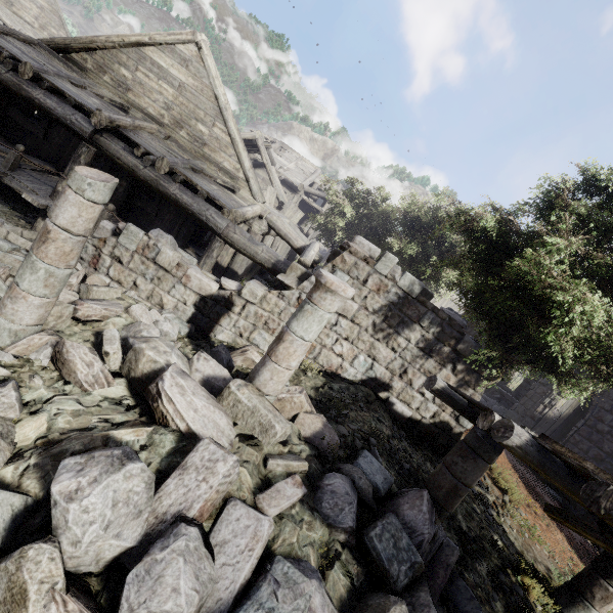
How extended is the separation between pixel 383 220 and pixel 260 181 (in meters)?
9.76

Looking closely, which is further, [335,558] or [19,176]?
[19,176]

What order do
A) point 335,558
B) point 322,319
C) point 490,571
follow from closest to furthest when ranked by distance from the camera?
point 335,558 < point 322,319 < point 490,571

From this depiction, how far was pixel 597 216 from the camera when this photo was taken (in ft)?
23.5

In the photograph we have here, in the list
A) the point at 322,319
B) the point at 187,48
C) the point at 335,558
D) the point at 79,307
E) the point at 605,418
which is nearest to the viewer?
the point at 335,558

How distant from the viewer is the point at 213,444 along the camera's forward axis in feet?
11.4

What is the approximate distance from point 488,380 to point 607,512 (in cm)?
476

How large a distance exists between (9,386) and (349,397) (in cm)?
544

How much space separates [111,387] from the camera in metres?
4.52

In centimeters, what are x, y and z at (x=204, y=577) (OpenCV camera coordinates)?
(-82, 218, 260)

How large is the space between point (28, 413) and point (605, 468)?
15613mm

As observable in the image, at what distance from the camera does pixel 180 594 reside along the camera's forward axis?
93.1 inches

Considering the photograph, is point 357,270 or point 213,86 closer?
point 357,270

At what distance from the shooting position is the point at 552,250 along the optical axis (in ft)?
21.0

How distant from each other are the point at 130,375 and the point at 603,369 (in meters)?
8.90

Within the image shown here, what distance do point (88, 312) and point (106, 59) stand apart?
32.7ft

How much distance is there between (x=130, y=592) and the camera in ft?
7.74

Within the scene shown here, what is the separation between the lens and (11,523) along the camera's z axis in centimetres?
272

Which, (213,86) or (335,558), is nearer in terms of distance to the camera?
(335,558)

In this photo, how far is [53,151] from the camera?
10.7 m

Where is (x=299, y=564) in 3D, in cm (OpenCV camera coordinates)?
(-7, 255, 322)

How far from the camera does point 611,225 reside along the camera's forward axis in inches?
276

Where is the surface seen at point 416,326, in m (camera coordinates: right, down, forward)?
(2.48, 0.46, 7.46)
